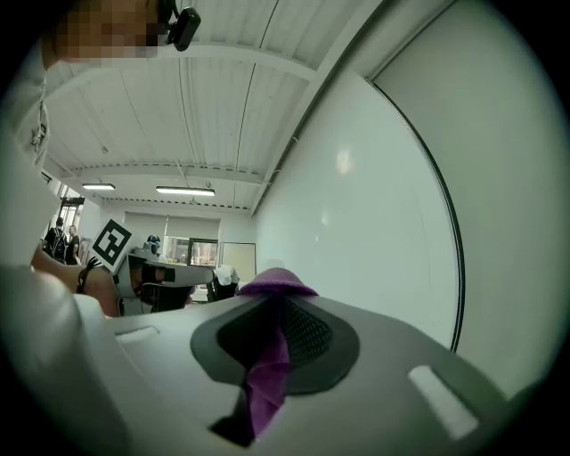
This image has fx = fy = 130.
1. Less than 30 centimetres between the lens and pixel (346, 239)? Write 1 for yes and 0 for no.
0
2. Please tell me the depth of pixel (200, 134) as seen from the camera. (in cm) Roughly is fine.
about 149 centimetres
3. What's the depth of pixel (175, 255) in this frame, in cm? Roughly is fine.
about 365 centimetres
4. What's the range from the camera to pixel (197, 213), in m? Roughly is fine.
about 3.94 metres
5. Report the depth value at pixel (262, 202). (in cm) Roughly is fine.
about 353 centimetres
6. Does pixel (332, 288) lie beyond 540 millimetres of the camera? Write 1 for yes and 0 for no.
1
